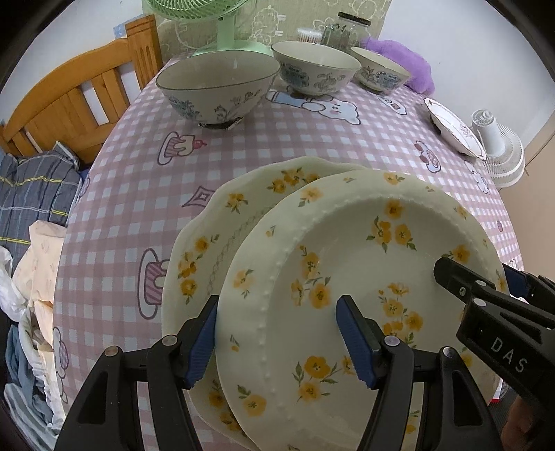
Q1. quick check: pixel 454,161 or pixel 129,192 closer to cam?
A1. Pixel 129,192

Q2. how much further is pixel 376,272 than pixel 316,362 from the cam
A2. Around 0.024 m

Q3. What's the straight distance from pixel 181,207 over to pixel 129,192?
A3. Around 0.066 m

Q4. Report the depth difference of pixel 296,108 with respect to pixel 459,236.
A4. Around 0.124 m

